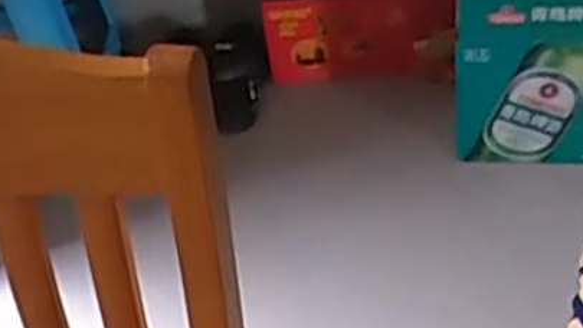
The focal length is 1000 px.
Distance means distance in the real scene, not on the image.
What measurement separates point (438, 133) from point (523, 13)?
1.024ft

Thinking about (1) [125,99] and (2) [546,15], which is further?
(2) [546,15]

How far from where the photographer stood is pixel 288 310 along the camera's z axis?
1583mm

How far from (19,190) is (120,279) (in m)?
0.10

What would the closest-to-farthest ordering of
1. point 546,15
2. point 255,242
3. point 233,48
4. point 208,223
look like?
point 208,223 < point 546,15 < point 255,242 < point 233,48

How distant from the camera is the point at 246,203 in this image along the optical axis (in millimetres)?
1747

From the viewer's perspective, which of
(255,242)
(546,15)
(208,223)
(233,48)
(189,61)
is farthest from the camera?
(233,48)

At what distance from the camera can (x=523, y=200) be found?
1662 millimetres

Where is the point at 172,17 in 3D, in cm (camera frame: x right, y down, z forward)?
(-24.5, -30.1, 208.5)

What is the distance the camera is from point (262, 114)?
6.220 feet

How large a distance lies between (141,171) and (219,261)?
113mm

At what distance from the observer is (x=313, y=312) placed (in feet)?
5.19

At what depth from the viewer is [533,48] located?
156.2cm

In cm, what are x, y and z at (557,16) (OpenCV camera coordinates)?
(41.4, -22.9, 153.2)

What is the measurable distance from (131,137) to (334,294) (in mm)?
1026

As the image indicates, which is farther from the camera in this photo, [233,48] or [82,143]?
[233,48]

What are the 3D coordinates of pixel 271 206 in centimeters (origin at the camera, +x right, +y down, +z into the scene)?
(-3.5, 7.4, 175.6)

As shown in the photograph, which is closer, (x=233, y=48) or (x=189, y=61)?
(x=189, y=61)

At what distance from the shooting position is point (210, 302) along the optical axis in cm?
72.0

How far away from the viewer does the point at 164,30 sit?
2111 mm

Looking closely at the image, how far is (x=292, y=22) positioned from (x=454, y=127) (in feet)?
1.18

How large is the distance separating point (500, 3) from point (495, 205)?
345 mm

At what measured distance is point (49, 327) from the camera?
715 millimetres
